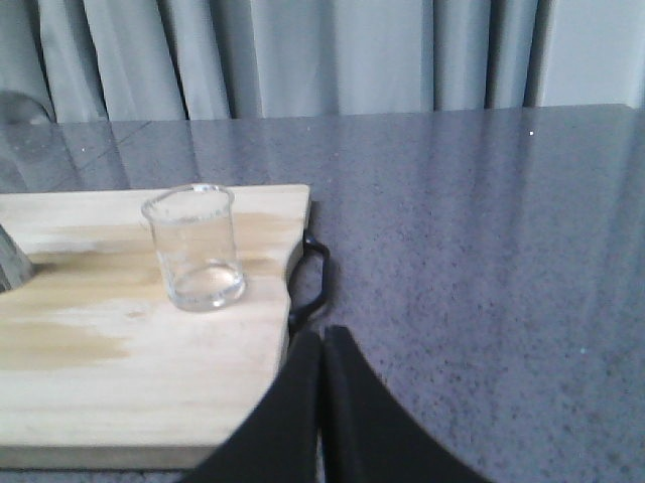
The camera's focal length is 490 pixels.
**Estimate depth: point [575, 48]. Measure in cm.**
65.5 cm.

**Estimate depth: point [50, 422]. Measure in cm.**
21.2 cm.

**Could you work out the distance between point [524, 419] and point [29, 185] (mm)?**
523 mm.

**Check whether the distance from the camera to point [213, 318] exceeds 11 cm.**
Yes.

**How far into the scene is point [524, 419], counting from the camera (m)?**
0.222 m.

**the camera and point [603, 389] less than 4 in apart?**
No.

